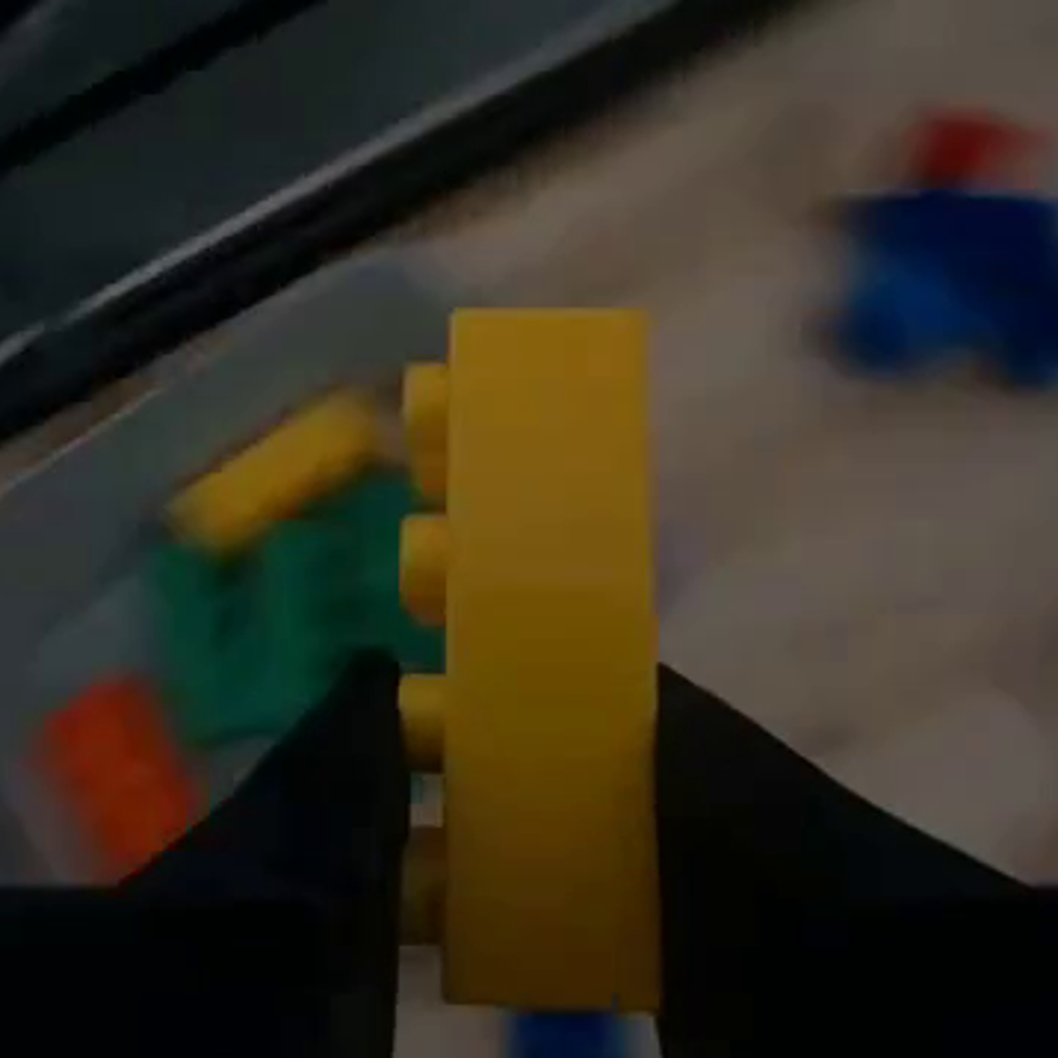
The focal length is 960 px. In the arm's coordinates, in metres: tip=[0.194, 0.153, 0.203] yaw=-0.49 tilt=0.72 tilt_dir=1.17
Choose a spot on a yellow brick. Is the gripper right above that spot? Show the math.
Yellow brick: pixel (551, 905)
Spot straight below the gripper: (517, 707)
Offset right in the picture ≈ 0.002 m
Offset up in the picture ≈ -0.021 m
Picture right, in the arm's axes = (cos(yaw), sin(yaw)) = (cos(-0.49), sin(-0.49)) = (0.882, -0.471)
Picture up, in the arm's axes = (-sin(yaw), cos(yaw)) = (0.471, 0.882)
Move = offset right * picture right + offset up * picture up = 0.002 * (0.882, -0.471) + (-0.021) * (0.471, 0.882) = (-0.008, -0.019) m
New position = tip + move = (0.194, 0.153) + (-0.008, -0.019) = (0.186, 0.134) m
Length of the move = sqrt((-0.008)^2 + (-0.019)^2) = 0.021 m
Lined up (within 0.02 m)? 0.021 >= 0.02, so no
